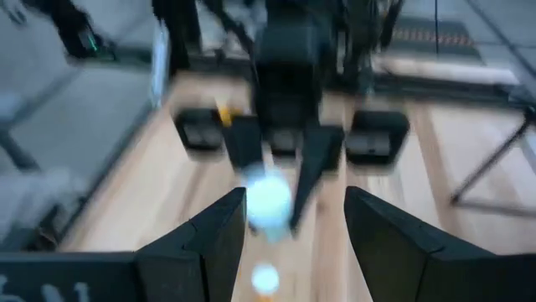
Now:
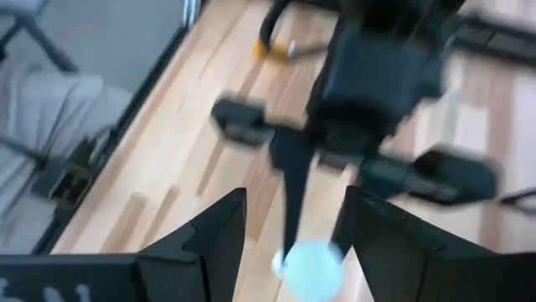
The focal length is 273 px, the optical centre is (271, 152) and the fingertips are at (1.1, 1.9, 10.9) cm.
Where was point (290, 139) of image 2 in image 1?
[243, 128]
